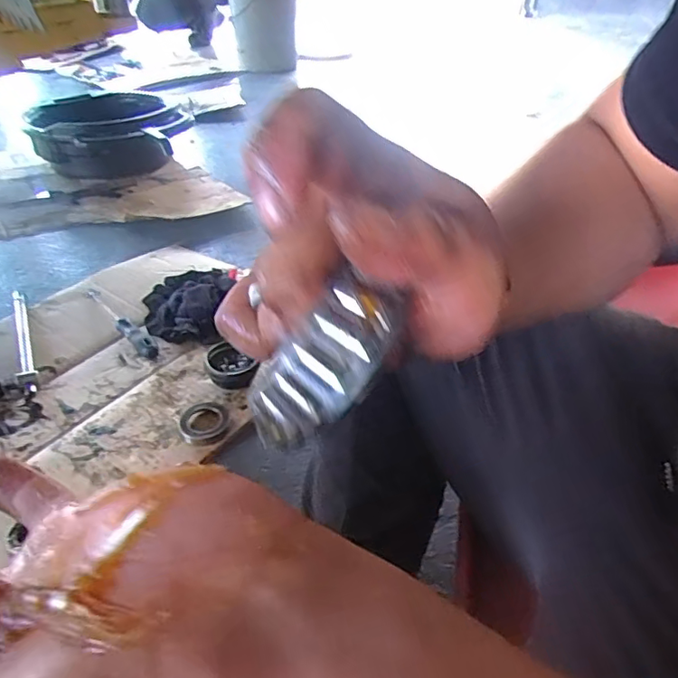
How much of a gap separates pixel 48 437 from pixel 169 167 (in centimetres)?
90.6

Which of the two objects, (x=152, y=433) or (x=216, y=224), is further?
(x=216, y=224)

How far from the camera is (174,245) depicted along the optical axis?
1.05 metres

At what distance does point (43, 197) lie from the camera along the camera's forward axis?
49.43 inches

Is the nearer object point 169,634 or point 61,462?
point 169,634

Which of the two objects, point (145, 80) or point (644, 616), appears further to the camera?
point (145, 80)

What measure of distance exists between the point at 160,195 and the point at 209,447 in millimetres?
823

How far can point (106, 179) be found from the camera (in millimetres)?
1325

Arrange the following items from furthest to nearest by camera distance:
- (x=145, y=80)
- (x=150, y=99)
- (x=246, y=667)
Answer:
(x=145, y=80)
(x=150, y=99)
(x=246, y=667)

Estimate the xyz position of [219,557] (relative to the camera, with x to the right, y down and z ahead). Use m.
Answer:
(-0.022, 0.040, 0.099)

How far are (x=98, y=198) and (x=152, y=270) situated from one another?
439mm

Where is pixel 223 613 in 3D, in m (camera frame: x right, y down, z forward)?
(-0.019, 0.046, 0.091)

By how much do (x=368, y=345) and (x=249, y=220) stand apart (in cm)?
104.7

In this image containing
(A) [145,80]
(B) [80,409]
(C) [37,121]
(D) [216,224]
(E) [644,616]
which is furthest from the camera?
(A) [145,80]

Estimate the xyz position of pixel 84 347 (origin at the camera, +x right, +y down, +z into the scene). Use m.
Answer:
(-0.375, 0.013, 0.799)

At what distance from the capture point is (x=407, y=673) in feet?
0.31

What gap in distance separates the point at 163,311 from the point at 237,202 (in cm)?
41.1

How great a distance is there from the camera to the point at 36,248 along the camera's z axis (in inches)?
41.75

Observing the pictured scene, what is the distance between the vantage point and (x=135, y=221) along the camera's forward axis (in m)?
1.09

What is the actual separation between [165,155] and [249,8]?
1245mm

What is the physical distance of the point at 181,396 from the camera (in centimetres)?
71.6

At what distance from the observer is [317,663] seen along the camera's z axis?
8.9 centimetres

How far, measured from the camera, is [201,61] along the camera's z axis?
8.425 feet
